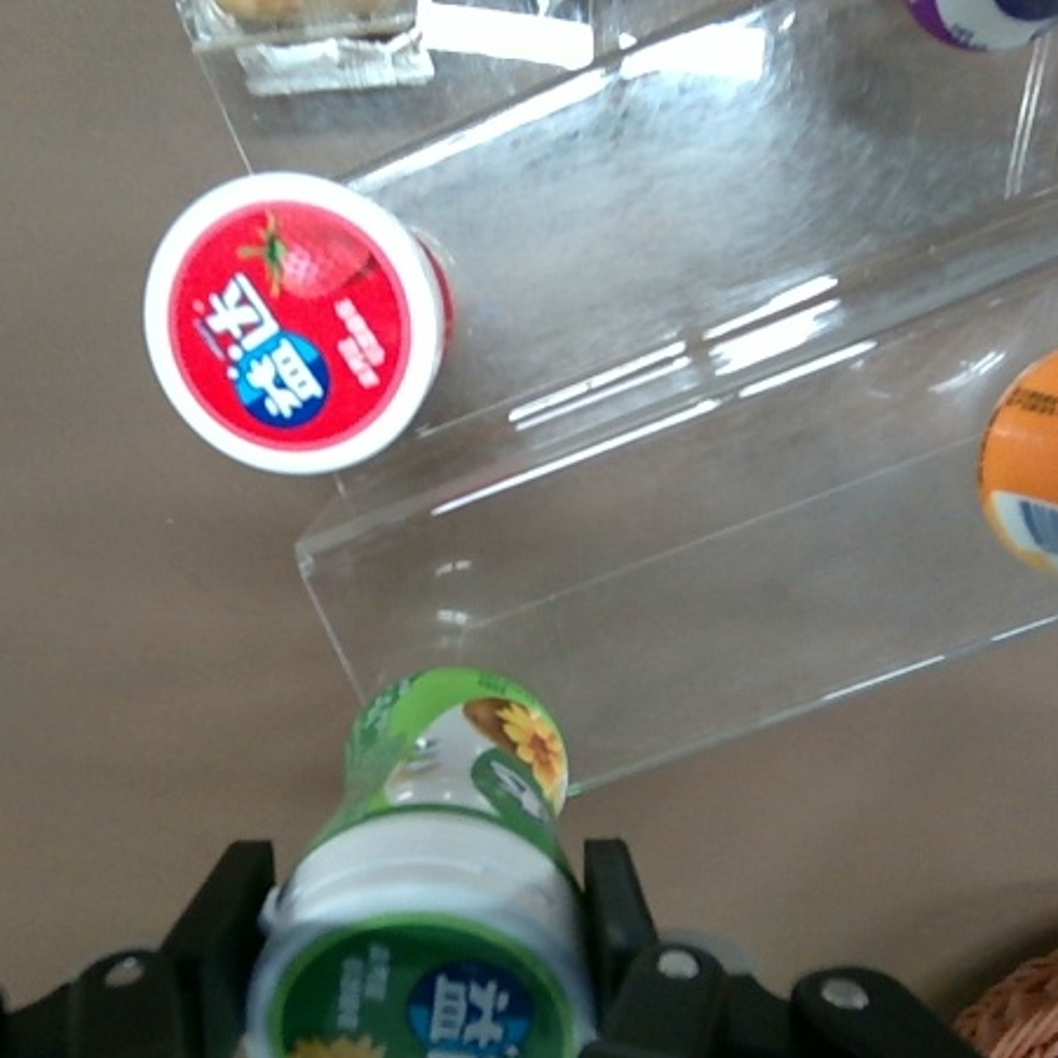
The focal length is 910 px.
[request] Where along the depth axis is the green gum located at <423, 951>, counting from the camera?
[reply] About 12.6 centimetres.
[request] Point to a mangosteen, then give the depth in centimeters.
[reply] I can't spot any mangosteen.
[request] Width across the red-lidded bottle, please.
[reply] The red-lidded bottle: about 5.5 centimetres.
